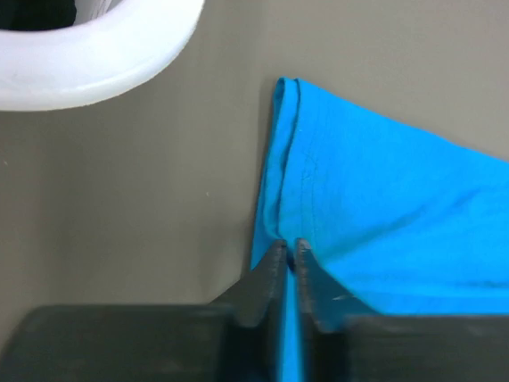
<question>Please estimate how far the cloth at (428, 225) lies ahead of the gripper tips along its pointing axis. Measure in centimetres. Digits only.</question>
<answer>6.5</answer>
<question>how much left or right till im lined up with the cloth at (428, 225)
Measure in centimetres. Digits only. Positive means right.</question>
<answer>9.8</answer>
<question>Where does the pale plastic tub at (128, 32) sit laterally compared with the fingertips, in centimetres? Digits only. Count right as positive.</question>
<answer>-3.2</answer>
